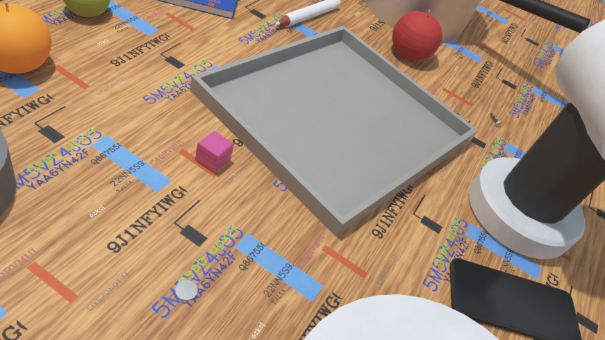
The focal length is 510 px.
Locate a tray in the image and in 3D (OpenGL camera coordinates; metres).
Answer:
[333,122], at (0.040, 0.061, -0.652)

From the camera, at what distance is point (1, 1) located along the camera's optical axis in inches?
25.49

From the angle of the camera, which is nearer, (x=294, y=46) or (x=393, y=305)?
(x=393, y=305)

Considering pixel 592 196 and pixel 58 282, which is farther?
pixel 592 196

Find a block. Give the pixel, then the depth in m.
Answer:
[214, 151], 0.532 m

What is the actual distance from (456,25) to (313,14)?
25.0 cm

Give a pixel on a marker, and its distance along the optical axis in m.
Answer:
(309, 12), 0.796 m

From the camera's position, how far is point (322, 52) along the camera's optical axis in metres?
0.754

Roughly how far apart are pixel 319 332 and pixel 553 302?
0.887ft

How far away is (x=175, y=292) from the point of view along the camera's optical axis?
1.457 feet

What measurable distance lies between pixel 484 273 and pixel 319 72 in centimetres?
34.9

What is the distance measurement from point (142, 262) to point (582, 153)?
0.439 m

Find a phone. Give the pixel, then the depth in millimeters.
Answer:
(514,303), 525 millimeters

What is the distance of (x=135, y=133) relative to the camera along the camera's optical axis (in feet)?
1.829

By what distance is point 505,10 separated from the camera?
3.387ft

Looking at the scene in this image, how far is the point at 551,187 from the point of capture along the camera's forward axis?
54.4 centimetres

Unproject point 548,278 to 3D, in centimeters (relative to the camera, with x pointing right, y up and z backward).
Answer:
(27.7, -12.3, -57.2)

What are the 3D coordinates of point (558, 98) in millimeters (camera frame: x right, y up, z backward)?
(428, 120, -848)

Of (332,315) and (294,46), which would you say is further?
(294,46)

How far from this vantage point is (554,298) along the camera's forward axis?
54.4 centimetres

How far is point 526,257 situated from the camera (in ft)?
1.918
